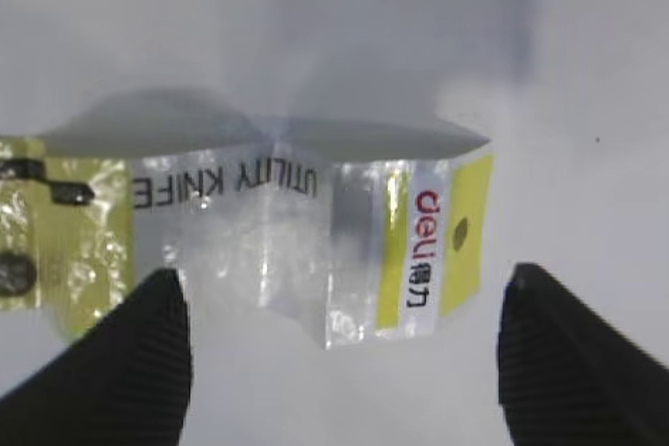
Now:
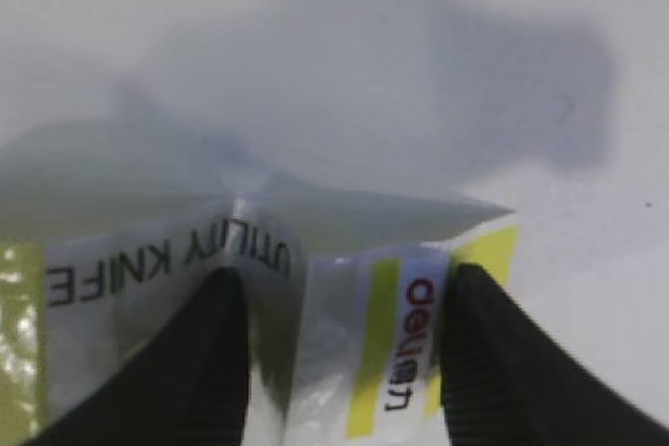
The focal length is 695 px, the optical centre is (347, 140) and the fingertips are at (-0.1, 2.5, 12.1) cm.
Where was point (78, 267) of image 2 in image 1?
[154, 179]
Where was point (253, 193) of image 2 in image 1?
[284, 134]
